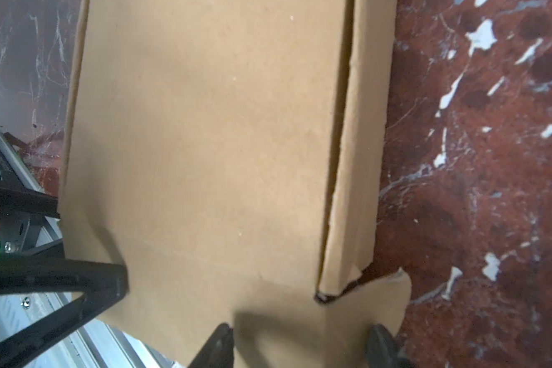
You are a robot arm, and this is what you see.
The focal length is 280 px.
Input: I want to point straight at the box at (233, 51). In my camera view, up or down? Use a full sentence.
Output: Aiming the end effector at the box at (233, 51) requires, in the camera image, a move up.
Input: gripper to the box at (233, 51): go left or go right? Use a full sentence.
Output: Horizontally, the box at (233, 51) is offset from the gripper to the left.
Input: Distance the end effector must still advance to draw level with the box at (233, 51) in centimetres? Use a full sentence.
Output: The forward offset of the box at (233, 51) from the gripper's fingertips along the gripper's pointing direction is 4.6 cm.
